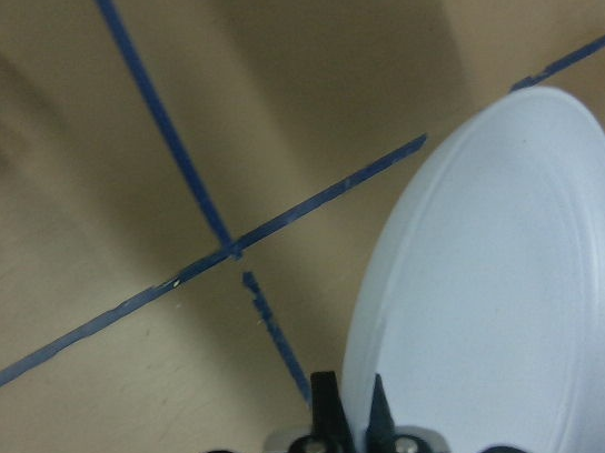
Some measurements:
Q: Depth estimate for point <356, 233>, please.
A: Approximately 0.433 meters.
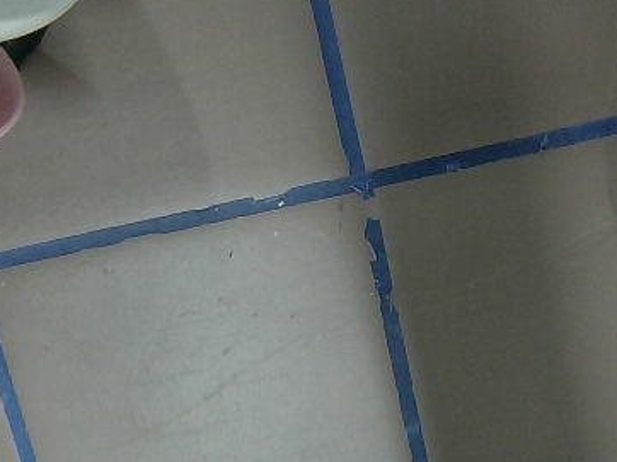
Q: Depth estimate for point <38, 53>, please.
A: Approximately 0.454 meters.
